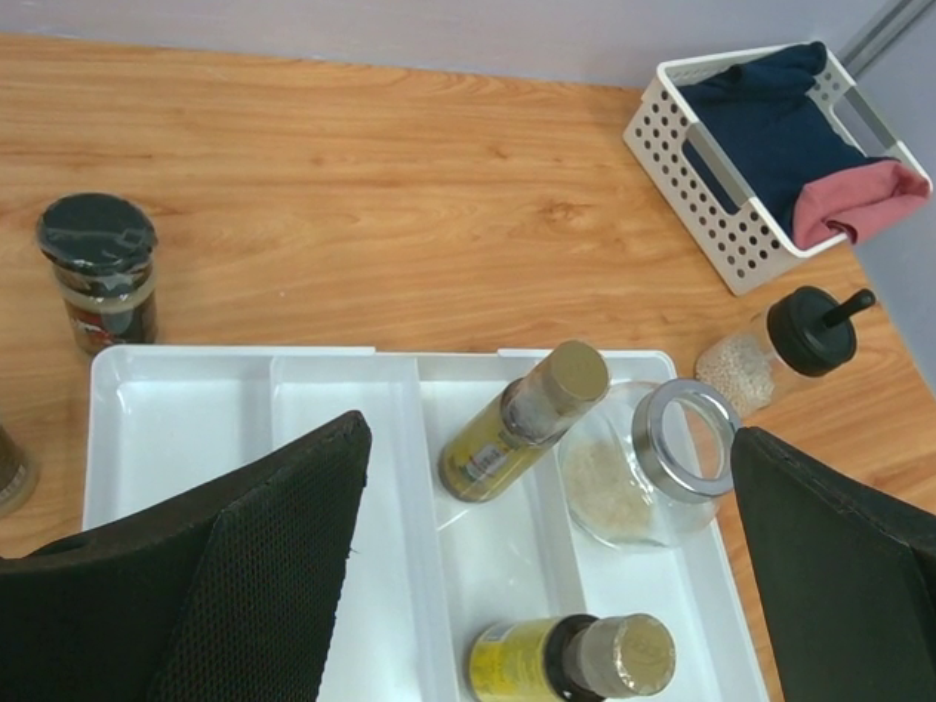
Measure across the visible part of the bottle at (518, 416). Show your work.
True size ≈ 3.5 cm
Edge pixels: (499, 396), (549, 448)
Apparent size = sqrt((549 - 499)^2 + (448 - 396)^2) = 72 px
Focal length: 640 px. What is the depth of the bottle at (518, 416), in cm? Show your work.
Distance = focal length * true size / apparent size = 640 * 3.5 / 72 = 31.1 cm
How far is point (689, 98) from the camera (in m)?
0.589
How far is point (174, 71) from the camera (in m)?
0.433
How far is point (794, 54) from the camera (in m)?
0.658
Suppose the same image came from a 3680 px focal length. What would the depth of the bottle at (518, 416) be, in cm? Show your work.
Distance = focal length * true size / apparent size = 3680 * 3.5 / 72 = 178.9 cm
